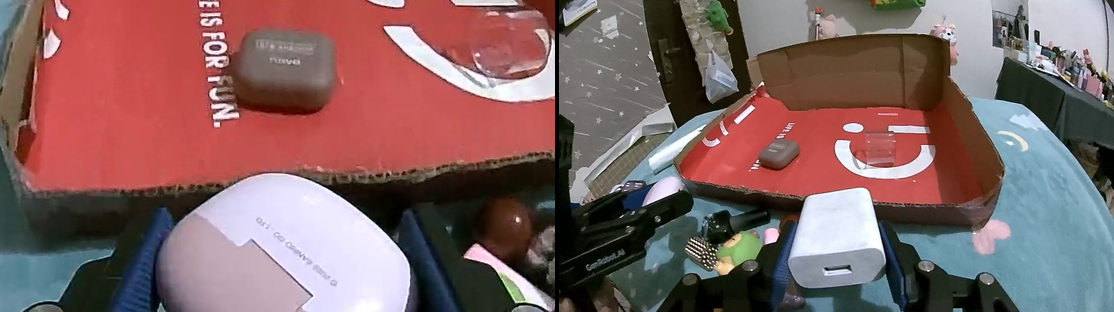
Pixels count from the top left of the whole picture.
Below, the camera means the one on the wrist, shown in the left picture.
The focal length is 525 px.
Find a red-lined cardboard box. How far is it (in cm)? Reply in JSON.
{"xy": [136, 194], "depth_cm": 15.9}
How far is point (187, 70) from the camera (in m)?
0.27
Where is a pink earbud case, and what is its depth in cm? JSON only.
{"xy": [284, 304], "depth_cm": 8.6}
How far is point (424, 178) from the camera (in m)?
0.17
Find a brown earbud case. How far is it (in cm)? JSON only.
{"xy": [284, 71], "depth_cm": 24.4}
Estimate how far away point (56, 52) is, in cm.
22.3
